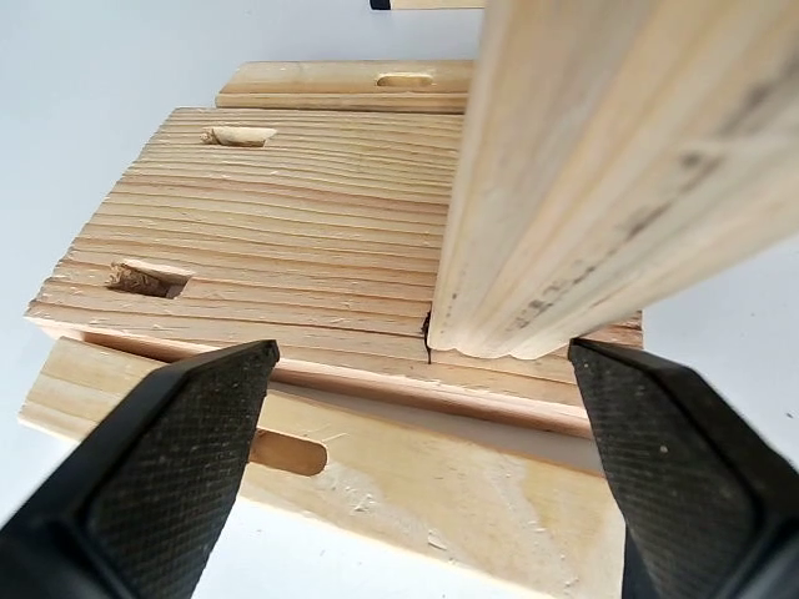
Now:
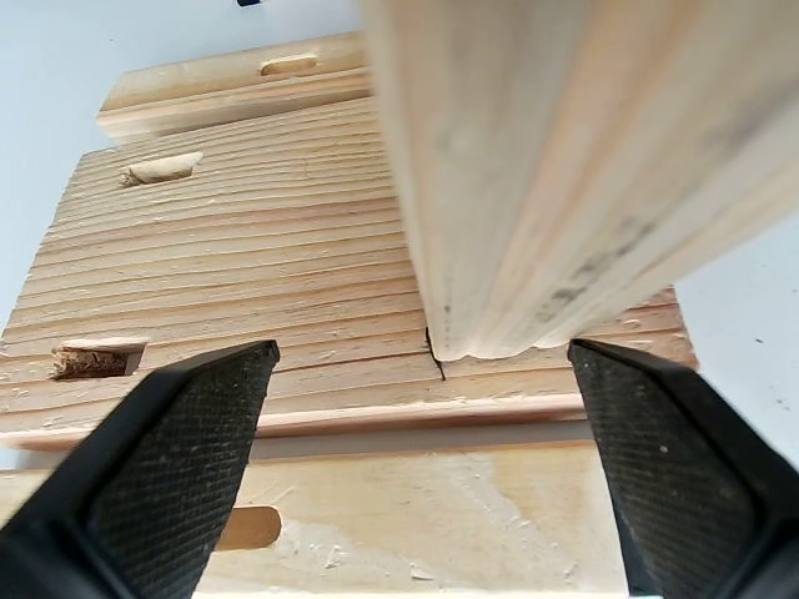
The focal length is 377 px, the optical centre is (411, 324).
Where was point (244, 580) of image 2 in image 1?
[282, 499]
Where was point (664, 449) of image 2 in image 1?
on the gripper
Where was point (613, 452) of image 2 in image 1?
on the gripper
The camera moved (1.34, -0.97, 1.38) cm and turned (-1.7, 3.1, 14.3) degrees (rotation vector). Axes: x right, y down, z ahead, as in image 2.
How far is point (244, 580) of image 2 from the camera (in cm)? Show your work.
Match in image 1: (282, 499)
Lens distortion: small
Without the rotation = (282, 499) rotated by (1.7, -3.1, -14.3) degrees = (307, 517)
Parallax in x = 307 - 244 = 63 px
Pixels from centre = 307 - 411 = -104 px
Depth = (focal length × move right - pixels from centre × move ahead) / parallax = (377 × 1.34 - (-104) × 1.38) / 63 = (505.18 - (-143.52)) / 63 = 648.7 / 63 = 10.3 cm
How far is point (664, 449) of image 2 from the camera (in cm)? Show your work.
Match in image 1: it moves with the camera, so can't triangulate
Estimated depth ≈ 6.3 cm
